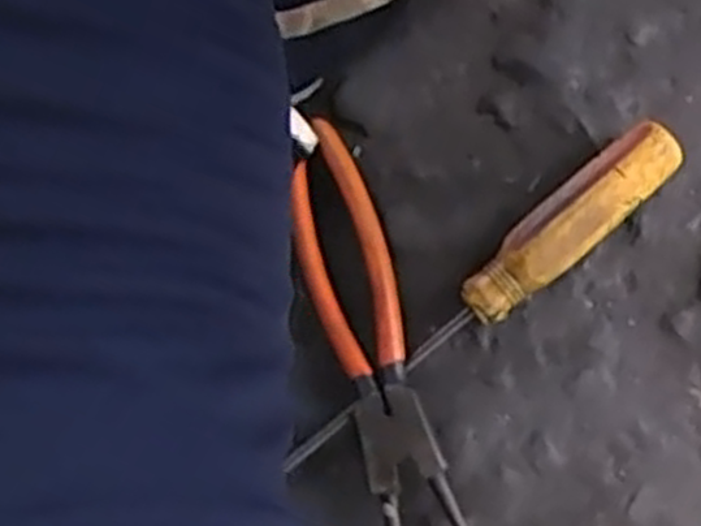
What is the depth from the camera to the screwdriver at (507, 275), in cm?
43.7
